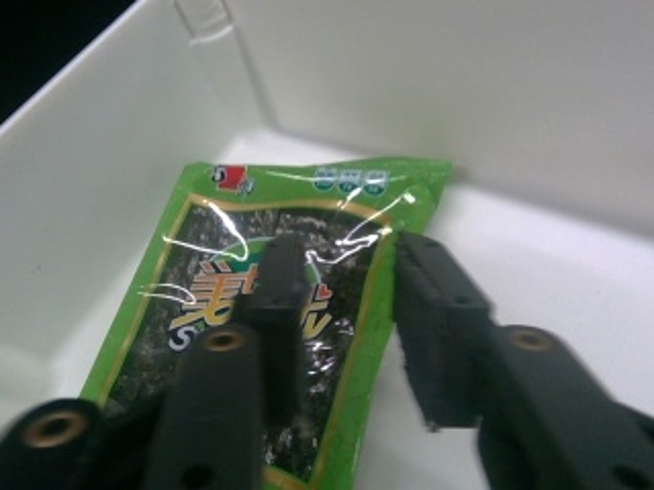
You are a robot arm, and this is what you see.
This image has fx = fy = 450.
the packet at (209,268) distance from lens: 16 centimeters
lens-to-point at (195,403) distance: 6 centimeters
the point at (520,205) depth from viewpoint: 17 centimeters
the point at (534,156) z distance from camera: 16 centimeters
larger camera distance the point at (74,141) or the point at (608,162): the point at (74,141)
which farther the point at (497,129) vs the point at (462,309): the point at (497,129)
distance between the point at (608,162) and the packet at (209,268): 14 centimeters
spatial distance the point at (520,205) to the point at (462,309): 11 centimeters
